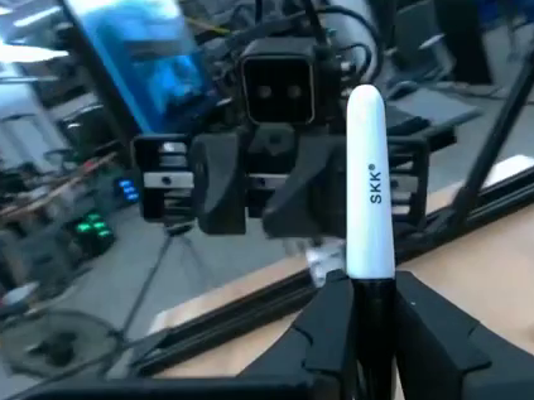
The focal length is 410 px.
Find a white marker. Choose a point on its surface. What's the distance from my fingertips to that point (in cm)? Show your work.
Where the fingertips would meet: pixel (367, 287), depth ≈ 11.0 cm
White marker: pixel (366, 186), depth ≈ 10.3 cm
Ahead = object depth - fingertip depth = 10.3 - 11.0 = -0.7 cm
Right of the fingertips ≈ -0.1 cm
Down from the fingertips ≈ -2.7 cm
Total distance = sqrt(ahead^2 + right^2 + down^2) = sqrt((-0.7)^2 + (-0.1)^2 + (-2.7)^2) = 2.8 cm
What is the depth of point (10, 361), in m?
1.94
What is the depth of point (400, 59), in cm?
358.3
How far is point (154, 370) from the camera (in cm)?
56.7
